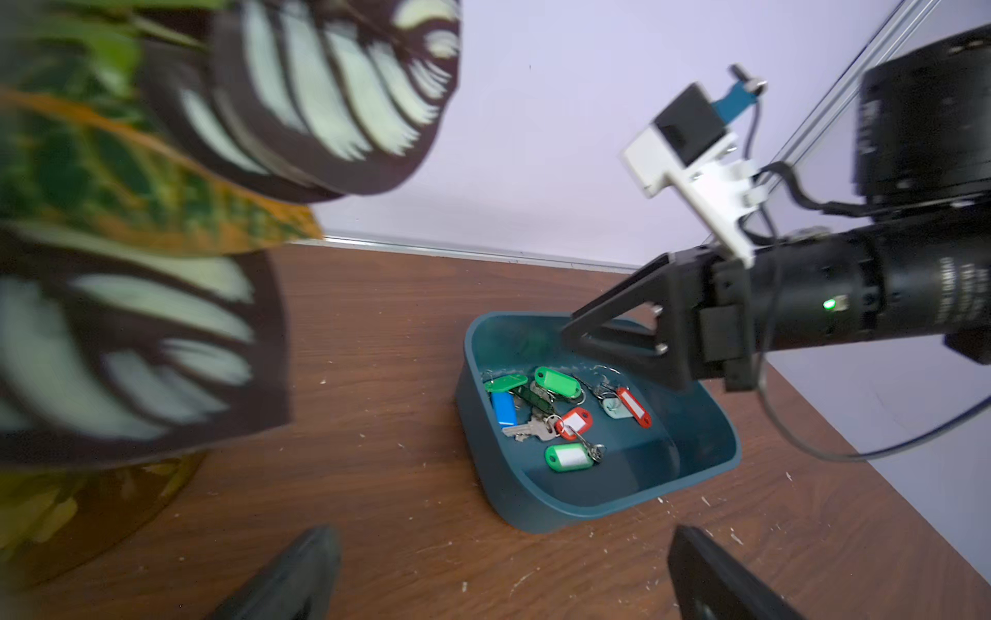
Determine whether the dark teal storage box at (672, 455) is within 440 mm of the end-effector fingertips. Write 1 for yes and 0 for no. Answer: 1
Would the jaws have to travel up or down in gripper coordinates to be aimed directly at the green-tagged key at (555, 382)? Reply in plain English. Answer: For pointing at the green-tagged key at (555, 382), the required vertical shift in the tool frame is down.
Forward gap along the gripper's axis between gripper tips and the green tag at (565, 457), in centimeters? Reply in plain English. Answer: The approach-axis offset between the TCP and the green tag at (565, 457) is 16.3 cm.
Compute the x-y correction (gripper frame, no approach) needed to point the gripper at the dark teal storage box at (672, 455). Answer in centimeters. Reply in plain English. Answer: To line the gripper up with the dark teal storage box at (672, 455) in its own frame, it should move 18.1 cm right and 17.6 cm down.
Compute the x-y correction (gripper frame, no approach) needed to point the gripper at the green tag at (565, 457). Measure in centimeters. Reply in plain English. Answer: In the end effector's frame, pointing the fingers straight at the green tag at (565, 457) calls for a shift of 6.1 cm right and 13.9 cm down.
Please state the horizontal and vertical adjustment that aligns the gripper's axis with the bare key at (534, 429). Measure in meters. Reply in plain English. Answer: The in-plane displacement from the gripper axis to the bare key at (534, 429) amounts to 0.035 m right and 0.125 m down.
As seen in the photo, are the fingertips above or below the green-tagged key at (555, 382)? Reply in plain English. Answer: In the photo, the fingertips are below the green-tagged key at (555, 382).
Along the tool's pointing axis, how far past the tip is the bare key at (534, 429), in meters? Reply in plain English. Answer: Ignoring sideways offset, the bare key at (534, 429) is ahead of the fingertips along the tool axis by 0.181 m.
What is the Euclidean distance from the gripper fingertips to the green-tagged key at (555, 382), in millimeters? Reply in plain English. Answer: Measured from the fingertips, the green-tagged key at (555, 382) is 265 mm away.
